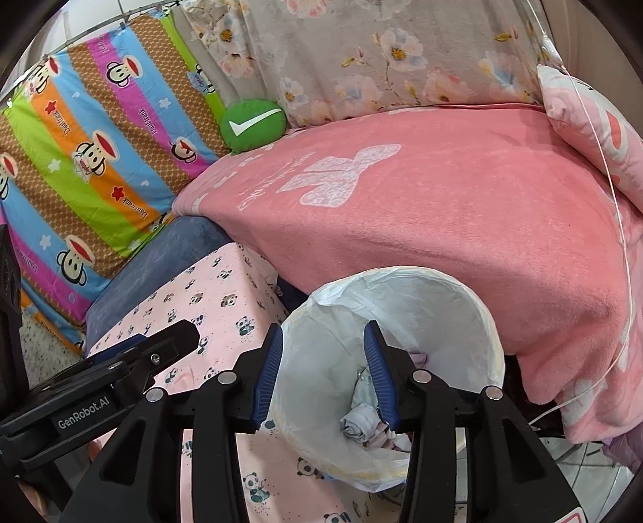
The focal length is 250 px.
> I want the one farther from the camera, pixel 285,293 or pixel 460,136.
pixel 285,293
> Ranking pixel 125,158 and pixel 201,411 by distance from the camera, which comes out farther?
pixel 125,158
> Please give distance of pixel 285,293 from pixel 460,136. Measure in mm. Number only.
607
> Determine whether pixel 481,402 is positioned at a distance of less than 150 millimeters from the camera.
yes
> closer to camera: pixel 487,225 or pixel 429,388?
pixel 429,388
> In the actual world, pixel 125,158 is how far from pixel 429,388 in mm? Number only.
1239
